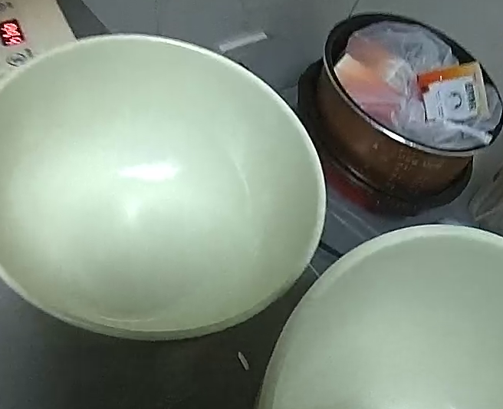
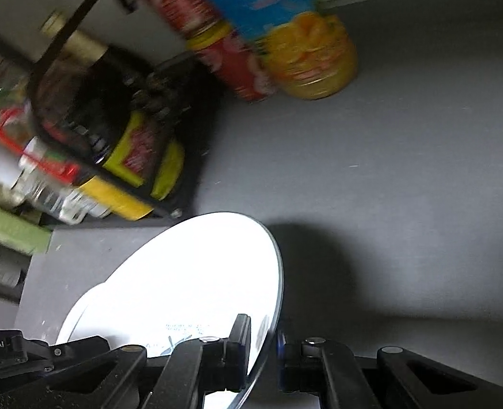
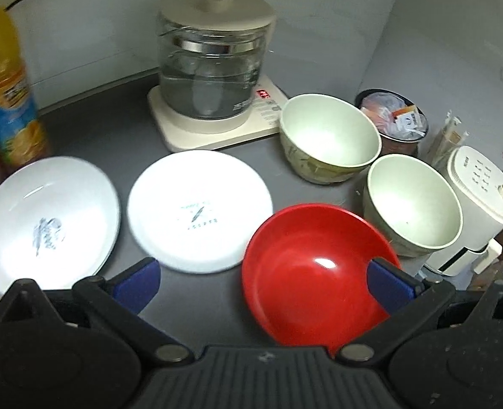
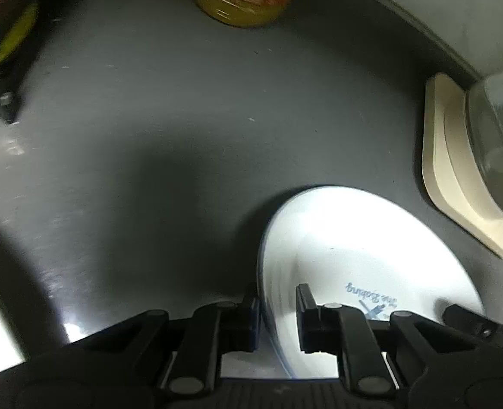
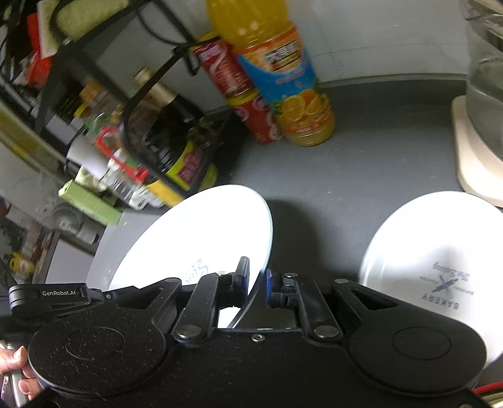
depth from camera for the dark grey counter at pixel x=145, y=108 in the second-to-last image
Somewhere near 18.8 cm.

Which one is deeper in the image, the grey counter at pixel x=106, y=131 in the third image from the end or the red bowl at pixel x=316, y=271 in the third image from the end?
The grey counter is the more distant one.

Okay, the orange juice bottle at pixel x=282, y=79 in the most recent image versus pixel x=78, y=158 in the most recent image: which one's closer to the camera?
The orange juice bottle at pixel x=282, y=79 in the most recent image is in front.

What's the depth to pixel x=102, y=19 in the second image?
I'd estimate 31.8 cm.

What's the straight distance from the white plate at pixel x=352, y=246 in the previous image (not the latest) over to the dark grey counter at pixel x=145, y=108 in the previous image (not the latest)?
~15.6 cm

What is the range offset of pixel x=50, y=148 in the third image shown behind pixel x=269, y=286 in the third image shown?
Looks like 6.7 cm.

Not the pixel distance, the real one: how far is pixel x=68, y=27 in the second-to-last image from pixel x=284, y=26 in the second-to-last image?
That's roughly 17.4 cm.

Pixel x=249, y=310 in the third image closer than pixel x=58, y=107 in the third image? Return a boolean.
True

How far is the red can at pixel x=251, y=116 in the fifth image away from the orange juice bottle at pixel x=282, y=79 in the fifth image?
About 9.7 cm, straight-line.

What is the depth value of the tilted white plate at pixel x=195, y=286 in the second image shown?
I'd say 19.4 cm.

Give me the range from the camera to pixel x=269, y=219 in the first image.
25.2 cm from the camera.

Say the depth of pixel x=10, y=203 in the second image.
Somewhere near 49.4 cm.

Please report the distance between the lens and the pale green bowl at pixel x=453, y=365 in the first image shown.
20.0 cm from the camera.

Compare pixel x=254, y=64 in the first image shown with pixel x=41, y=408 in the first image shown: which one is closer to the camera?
The nearer one is pixel x=41, y=408 in the first image shown.

